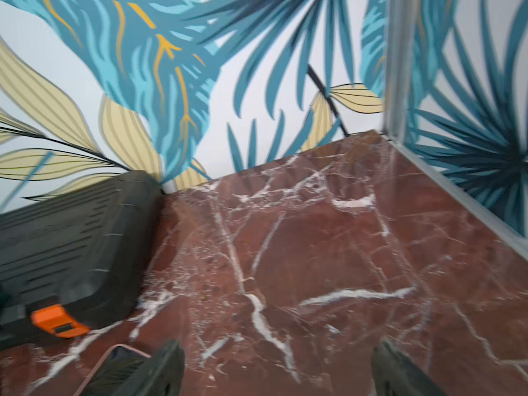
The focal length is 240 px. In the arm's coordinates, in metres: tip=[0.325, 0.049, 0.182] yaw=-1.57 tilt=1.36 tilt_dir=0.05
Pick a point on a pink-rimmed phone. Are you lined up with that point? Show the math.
Pink-rimmed phone: at (115, 363)
Going straight down, the gripper lands: below the picture
Offset right in the picture: about -0.237 m
Offset up in the picture: about 0.075 m
Picture right, in the arm's axes = (cos(yaw), sin(yaw)) = (cos(-1.57), sin(-1.57)) = (0.001, -1.000)
Picture up, in the arm's axes = (-sin(yaw), cos(yaw)) = (1.000, 0.001)
Move = offset right * picture right + offset up * picture up = -0.237 * (0.001, -1.000) + 0.075 * (1.000, 0.001) = (0.075, 0.237) m
New position = tip + move = (0.325, 0.049) + (0.075, 0.237) = (0.400, 0.286) m
Distance to move = sqrt(0.075^2 + 0.237^2) = 0.249 m
Lined up (within 0.02 m)? 0.249 >= 0.02, so no
